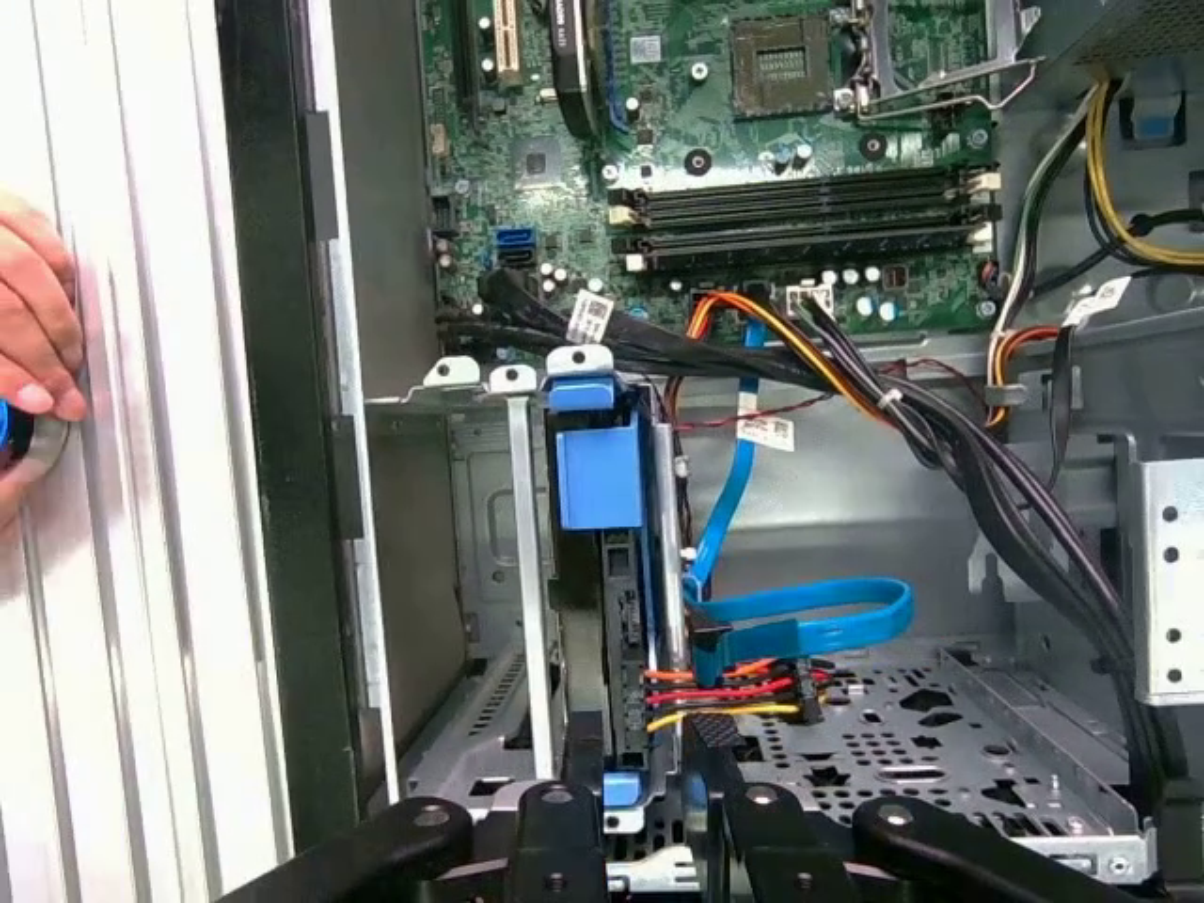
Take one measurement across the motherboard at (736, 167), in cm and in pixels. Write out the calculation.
Physical size ~ 24.1 cm
Edges: (431, 167), (992, 167)
Size in the image = 992 - 431 = 561 px
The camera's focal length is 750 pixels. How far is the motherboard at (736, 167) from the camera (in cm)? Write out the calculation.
Depth = focal length * physical size / size in the image = 750 * 24.1 / 561 = 32.2 cm
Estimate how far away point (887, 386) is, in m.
0.273
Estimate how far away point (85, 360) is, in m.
0.377
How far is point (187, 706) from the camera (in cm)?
38.2
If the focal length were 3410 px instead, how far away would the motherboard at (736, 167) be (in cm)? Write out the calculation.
Depth = focal length * physical size / size in the image = 3410 * 24.1 / 561 = 146.5 cm
